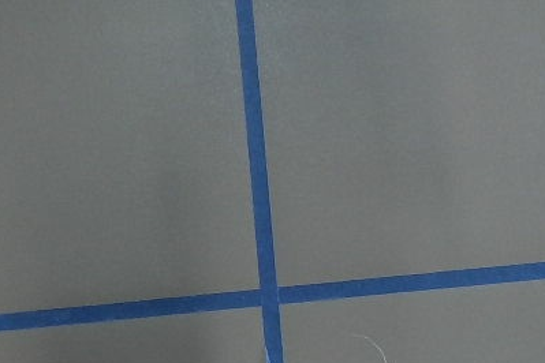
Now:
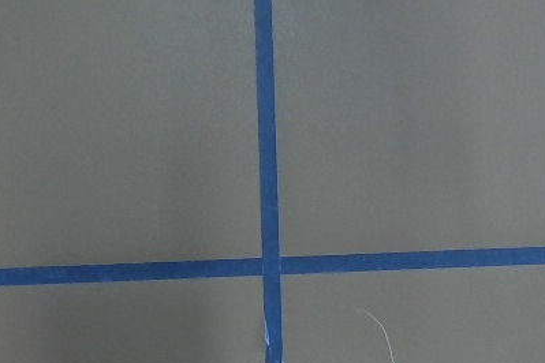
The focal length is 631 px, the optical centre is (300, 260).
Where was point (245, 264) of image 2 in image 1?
[244, 296]
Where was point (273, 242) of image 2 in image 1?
[270, 273]
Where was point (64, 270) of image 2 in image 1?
[69, 312]
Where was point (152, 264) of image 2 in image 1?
[154, 300]
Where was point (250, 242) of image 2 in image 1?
[248, 274]
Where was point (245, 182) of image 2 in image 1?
[239, 216]
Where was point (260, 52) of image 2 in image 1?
[247, 91]
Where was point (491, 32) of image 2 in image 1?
[467, 60]
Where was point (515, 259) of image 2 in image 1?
[504, 277]
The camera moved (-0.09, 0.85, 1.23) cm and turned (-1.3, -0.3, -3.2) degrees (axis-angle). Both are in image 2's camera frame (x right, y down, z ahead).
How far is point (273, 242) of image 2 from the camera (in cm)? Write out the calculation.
Same point in image 1: (270, 273)
Lens distortion: small
Corrected for the turn = (270, 273) rotated by (1.3, 0.3, 3.2) degrees = (273, 257)
Parallax in y = 257 − 242 = 15 px
Pixels from centre = 257 − 260 = -3 px
Depth = (focal length × move down − pixels from centre × move ahead) ÷ parallax = (631 × 0.85 − (-3) × 1.23) ÷ 15 = (536.35 − (-3.69)) ÷ 15 = 540.04 ÷ 15 = 36.0 cm
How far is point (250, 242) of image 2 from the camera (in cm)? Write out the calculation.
Same point in image 1: (248, 274)
Lens distortion: small
Corrected for the turn = (248, 274) rotated by (1.3, 0.3, 3.2) degrees = (251, 257)
Parallax in y = 257 − 242 = 15 px
Pixels from centre = 257 − 260 = -3 px
Depth = (focal length × move down − pixels from centre × move ahead) ÷ parallax = (631 × 0.85 − (-3) × 1.23) ÷ 15 = (536.35 − (-3.69)) ÷ 15 = 540.04 ÷ 15 = 36.0 cm
